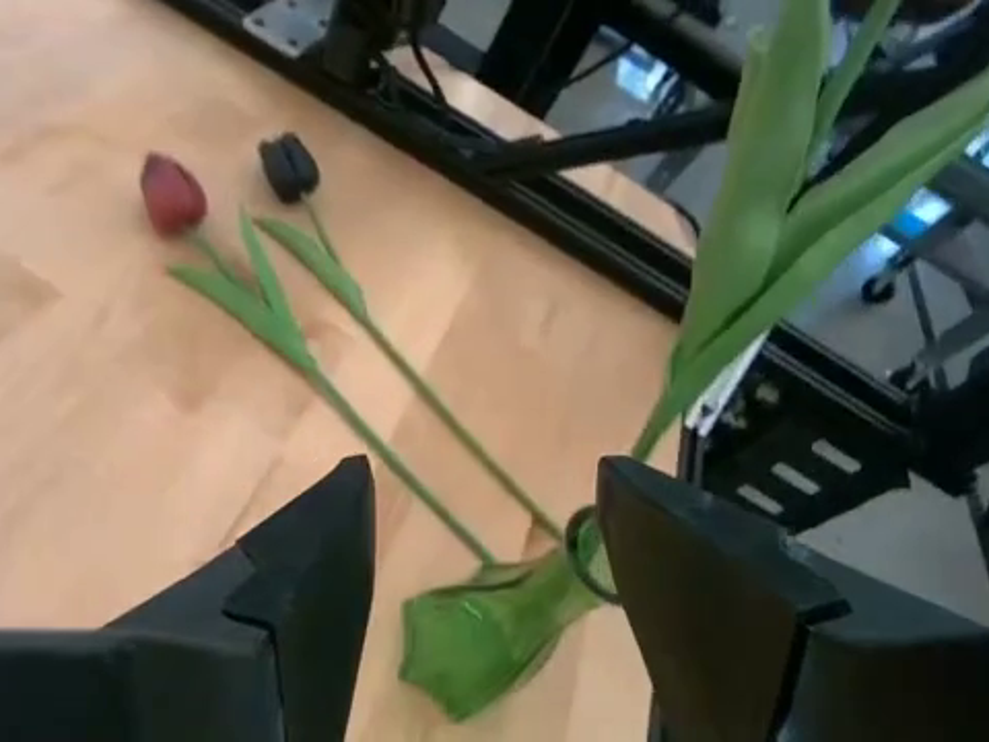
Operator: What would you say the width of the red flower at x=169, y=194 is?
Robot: 3.4 centimetres
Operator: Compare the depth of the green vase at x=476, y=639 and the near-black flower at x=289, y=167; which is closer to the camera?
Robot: the green vase
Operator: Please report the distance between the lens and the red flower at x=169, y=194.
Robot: 38.1 centimetres
